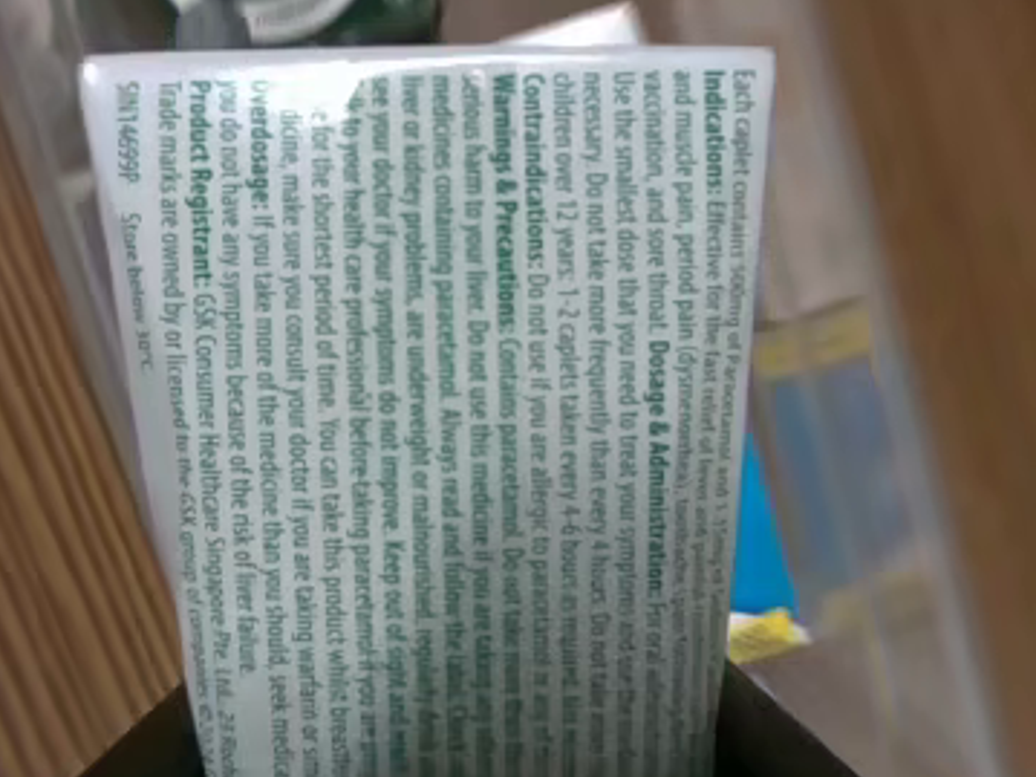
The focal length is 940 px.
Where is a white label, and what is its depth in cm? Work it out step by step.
Position in the image: (431, 235)
Endpoints: (142, 459), (740, 459)
Size in the image = 740 - 142 = 598 px
Physical size ~ 4.5 cm
Depth = focal length * physical size / size in the image = 940 * 4.5 / 598 = 7.1 cm
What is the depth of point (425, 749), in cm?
7.5
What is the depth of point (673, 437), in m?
0.07
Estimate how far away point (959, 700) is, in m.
0.28
